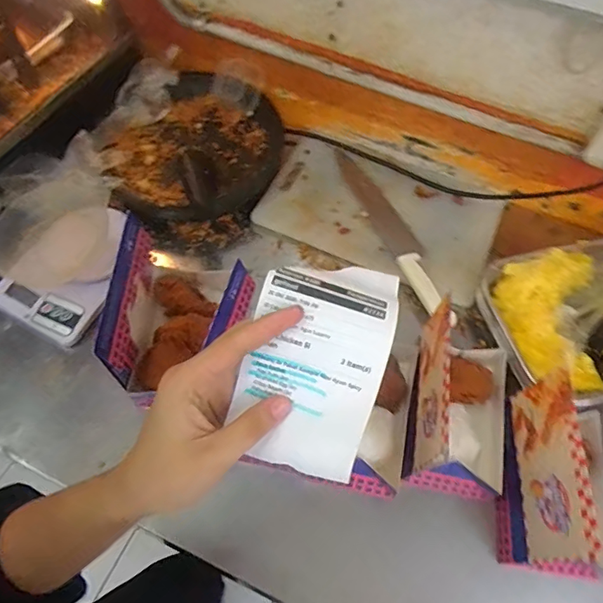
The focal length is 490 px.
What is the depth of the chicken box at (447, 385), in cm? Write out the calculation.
Edges: (448, 298), (427, 489)
Actual size: about 21.5 cm
Size in pixels = sqrt((448 - 427)^2 + (489 - 298)^2) = 192 px
Distance from the camera = focal length * actual size / size in pixels = 490 * 21.5 / 192 = 54.9 cm
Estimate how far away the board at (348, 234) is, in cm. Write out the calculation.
Edges: (273, 182), (487, 257)
Actual size: about 35.9 cm
Size in pixels = sqrt((487 - 273)^2 + (257 - 182)^2) = 227 px
Distance from the camera = focal length * actual size / size in pixels = 490 * 35.9 / 227 = 77.5 cm
